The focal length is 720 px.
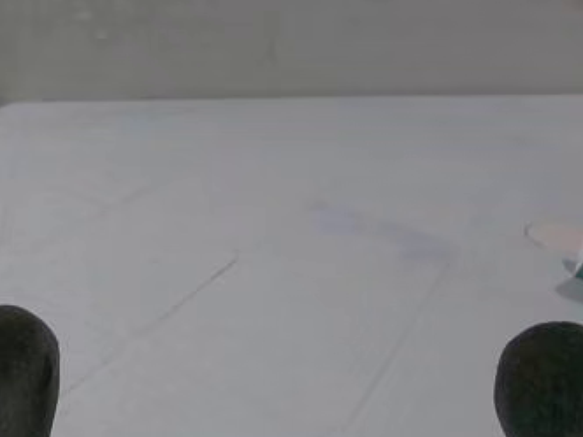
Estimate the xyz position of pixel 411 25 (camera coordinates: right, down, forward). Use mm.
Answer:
(139, -225, 879)

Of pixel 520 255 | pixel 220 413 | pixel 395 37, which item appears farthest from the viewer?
pixel 395 37

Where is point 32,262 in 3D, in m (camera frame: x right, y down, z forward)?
(-0.148, 0.025, 0.396)

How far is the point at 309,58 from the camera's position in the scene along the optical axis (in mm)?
865

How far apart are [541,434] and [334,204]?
0.419 m

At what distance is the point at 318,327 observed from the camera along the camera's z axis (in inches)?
13.86

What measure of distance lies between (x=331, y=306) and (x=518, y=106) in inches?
22.91

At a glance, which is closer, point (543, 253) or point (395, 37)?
point (543, 253)

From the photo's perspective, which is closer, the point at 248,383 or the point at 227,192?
the point at 248,383

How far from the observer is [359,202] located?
51.6cm

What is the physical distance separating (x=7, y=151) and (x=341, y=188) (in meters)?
0.284

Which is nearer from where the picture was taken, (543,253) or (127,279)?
(127,279)

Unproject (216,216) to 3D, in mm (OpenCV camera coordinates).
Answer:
(-50, -1, 477)

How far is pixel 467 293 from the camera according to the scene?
0.398 metres

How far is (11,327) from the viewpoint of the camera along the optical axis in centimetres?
9.0

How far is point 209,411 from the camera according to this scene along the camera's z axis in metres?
0.284

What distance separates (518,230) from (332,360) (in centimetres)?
21.5

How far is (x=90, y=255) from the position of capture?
0.411m

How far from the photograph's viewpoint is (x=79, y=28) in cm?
75.9

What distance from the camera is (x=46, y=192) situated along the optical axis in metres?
0.499

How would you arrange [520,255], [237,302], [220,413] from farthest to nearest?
[520,255] → [237,302] → [220,413]

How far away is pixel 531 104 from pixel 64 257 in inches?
25.51

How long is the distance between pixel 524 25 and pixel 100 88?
504 mm
